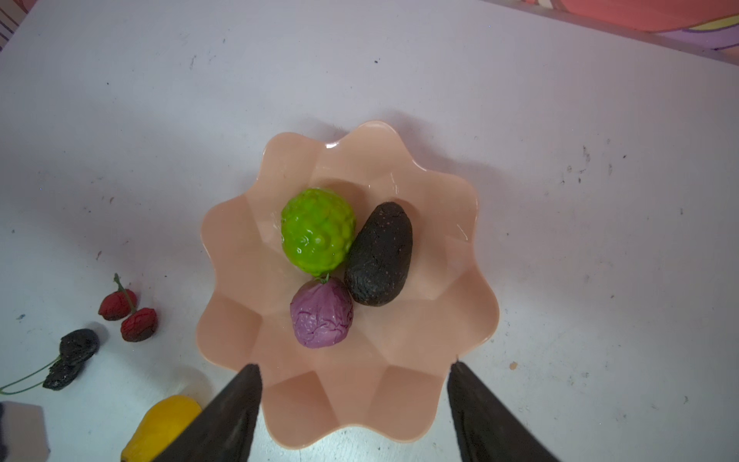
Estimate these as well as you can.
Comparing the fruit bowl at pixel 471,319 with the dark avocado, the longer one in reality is the fruit bowl.
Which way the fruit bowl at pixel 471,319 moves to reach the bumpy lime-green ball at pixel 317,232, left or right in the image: left.
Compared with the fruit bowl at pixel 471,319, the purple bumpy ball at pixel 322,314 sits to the left in the photo.
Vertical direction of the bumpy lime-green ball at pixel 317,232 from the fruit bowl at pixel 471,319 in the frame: up
